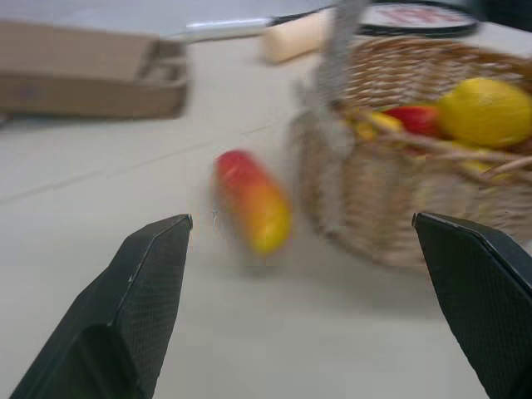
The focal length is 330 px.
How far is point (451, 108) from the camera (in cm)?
27.0
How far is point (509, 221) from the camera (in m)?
0.18
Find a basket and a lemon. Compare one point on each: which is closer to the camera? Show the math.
Basket: pixel (362, 189), depth ≈ 20.7 cm
Lemon: pixel (486, 112), depth ≈ 24.9 cm
Depths: 20.7 < 24.9
Closer: basket
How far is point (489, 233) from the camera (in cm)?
7.4
